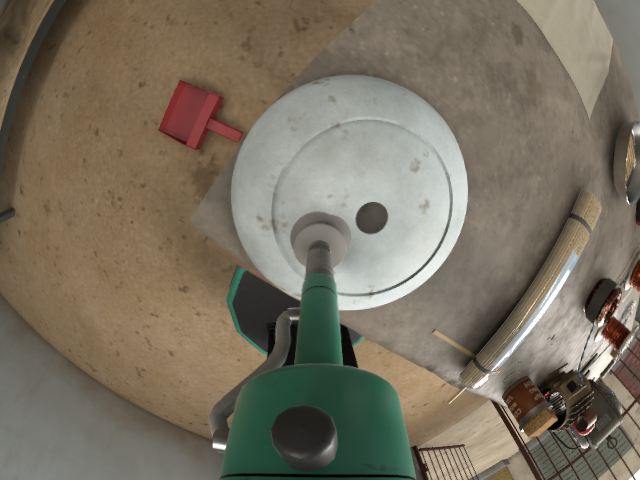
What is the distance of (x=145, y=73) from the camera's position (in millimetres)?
722

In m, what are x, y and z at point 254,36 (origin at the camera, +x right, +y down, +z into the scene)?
(-0.234, -0.728, 0.731)

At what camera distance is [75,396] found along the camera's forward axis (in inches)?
43.45

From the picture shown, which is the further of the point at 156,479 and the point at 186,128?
the point at 156,479

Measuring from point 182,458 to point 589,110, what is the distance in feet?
8.759

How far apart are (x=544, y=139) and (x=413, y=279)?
0.767ft

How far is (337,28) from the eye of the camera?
29.32 inches

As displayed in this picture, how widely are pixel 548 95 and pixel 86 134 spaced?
1.431 m

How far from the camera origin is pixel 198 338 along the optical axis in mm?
1218

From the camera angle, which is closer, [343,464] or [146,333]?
[343,464]

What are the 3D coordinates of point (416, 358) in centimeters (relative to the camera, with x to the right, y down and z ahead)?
(13.0, 16.0, 31.6)

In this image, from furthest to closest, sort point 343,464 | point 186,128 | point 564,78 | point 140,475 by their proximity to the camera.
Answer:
point 140,475
point 186,128
point 564,78
point 343,464

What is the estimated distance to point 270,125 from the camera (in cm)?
16.9

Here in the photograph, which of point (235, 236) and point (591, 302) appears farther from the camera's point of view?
point (591, 302)

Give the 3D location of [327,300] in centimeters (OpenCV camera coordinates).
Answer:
(0.3, 2.6, 11.4)

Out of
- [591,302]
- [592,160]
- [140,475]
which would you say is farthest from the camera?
[140,475]

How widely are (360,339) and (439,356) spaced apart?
0.689m

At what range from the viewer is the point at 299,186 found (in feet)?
0.565

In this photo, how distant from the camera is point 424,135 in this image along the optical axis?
6.61 inches

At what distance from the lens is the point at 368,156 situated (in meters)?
0.167

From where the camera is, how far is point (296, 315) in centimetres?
11.4

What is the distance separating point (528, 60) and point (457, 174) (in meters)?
0.186

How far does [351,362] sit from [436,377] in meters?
1.252
